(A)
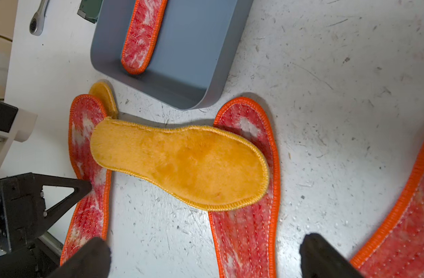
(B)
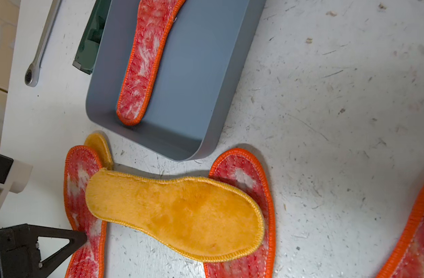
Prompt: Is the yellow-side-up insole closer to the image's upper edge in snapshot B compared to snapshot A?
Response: no

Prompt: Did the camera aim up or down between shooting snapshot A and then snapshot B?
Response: up

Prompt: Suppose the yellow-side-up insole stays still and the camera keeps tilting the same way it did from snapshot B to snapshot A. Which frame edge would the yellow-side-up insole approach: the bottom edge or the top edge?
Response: the top edge

